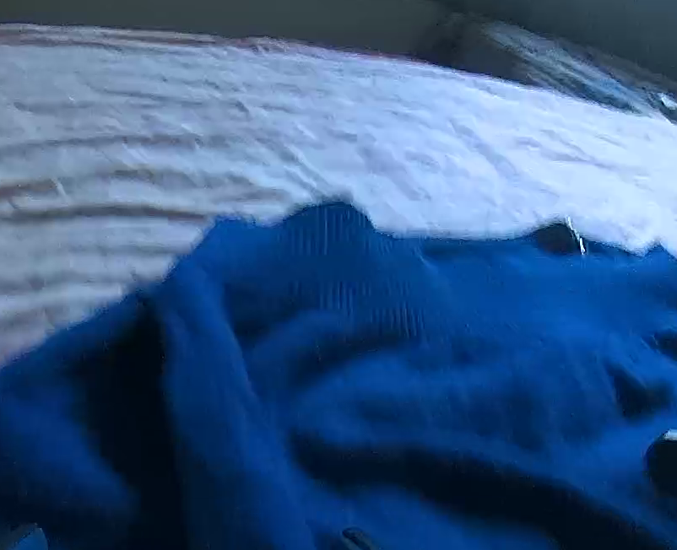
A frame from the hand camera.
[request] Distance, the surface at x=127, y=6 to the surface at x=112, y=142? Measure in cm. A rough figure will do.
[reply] 113 centimeters
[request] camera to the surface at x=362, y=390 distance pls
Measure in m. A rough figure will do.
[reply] 0.21 meters
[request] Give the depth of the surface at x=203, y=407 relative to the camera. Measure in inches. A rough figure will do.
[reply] 7 inches
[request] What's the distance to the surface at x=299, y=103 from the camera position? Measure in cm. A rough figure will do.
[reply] 48 centimeters
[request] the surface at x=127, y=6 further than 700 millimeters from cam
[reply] yes
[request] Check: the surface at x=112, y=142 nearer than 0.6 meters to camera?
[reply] yes
